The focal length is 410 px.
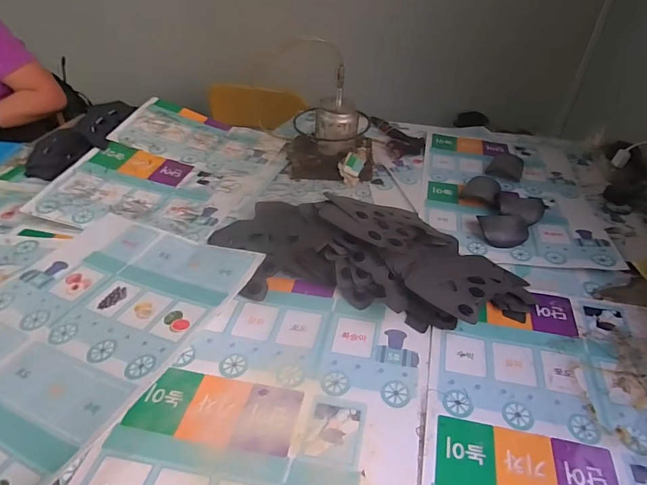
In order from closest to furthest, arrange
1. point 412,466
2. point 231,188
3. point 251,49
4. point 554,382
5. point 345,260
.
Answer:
1. point 412,466
2. point 554,382
3. point 345,260
4. point 231,188
5. point 251,49

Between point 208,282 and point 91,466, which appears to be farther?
point 208,282

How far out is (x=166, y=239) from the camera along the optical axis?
0.820 meters

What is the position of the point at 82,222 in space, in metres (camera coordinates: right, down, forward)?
(-0.479, -0.040, 0.865)

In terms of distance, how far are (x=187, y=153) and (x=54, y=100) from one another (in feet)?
1.838

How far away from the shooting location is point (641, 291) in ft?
2.374

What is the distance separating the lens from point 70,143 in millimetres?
1055

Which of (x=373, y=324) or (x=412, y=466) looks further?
(x=373, y=324)

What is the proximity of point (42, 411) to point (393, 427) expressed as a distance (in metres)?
0.445

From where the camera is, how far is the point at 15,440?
1.728ft

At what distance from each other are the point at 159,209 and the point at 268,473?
1.977 feet

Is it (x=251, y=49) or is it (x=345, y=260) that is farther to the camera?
(x=251, y=49)

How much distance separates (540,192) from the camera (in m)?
0.968

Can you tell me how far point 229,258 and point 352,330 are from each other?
0.260m

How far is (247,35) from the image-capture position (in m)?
2.257

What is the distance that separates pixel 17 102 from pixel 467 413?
1447 mm

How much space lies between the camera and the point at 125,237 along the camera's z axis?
83.6 centimetres

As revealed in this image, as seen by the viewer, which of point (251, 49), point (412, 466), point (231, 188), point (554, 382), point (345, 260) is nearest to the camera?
point (412, 466)

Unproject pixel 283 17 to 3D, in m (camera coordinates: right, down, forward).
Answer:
(-0.204, -1.202, 2.182)

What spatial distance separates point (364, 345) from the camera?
0.622m

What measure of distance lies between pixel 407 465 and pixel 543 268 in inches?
18.57

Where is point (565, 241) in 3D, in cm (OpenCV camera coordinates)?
(51.7, -0.3, 82.8)

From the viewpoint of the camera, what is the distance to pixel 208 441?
0.522 m
